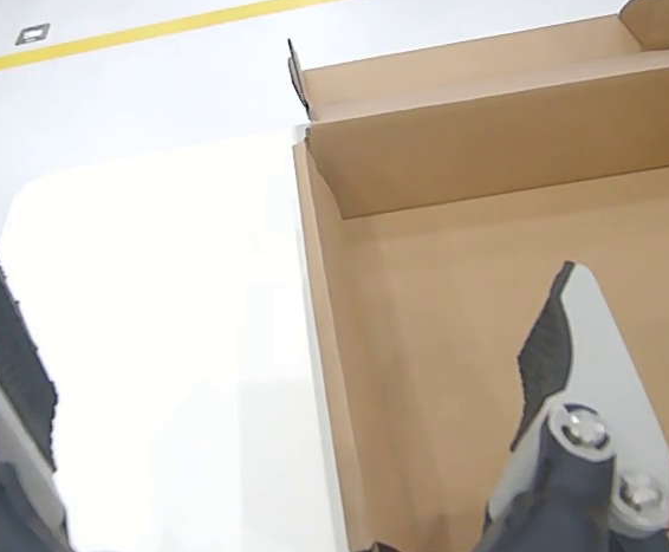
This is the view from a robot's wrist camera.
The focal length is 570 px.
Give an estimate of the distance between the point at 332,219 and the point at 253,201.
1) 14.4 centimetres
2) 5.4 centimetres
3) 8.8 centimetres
3
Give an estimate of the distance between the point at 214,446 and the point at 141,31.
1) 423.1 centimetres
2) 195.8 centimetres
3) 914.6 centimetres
2
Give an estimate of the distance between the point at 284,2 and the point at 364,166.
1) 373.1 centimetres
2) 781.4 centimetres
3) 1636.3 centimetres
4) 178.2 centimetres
4
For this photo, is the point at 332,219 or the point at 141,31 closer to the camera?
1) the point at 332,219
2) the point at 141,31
1
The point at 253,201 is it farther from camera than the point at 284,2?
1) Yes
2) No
2
